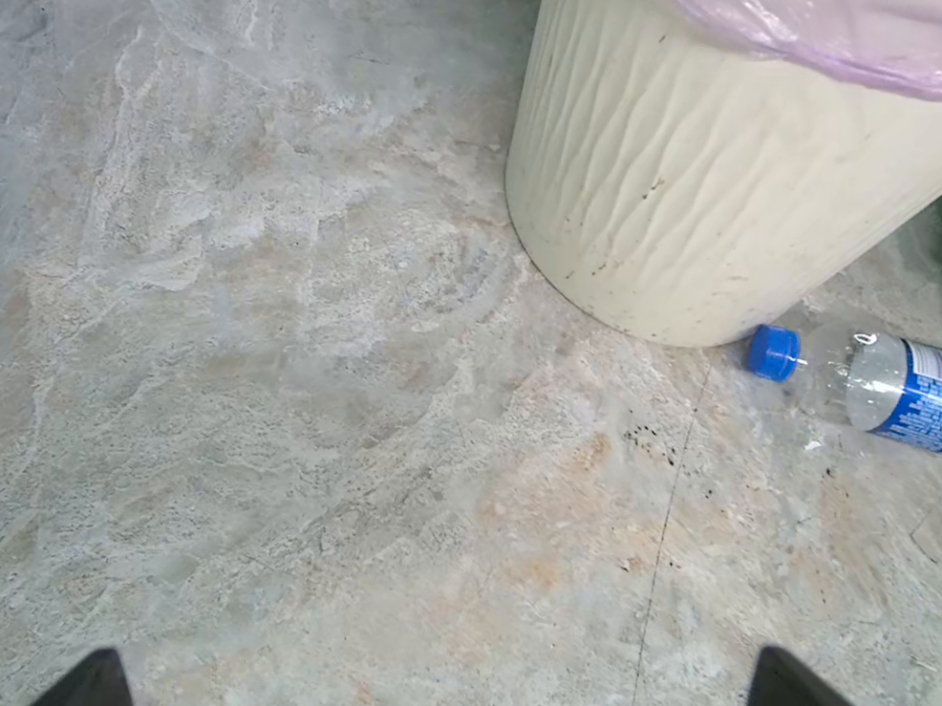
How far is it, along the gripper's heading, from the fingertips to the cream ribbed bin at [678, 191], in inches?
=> 8.9 inches
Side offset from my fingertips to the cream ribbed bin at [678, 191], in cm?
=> 11.4 centimetres right
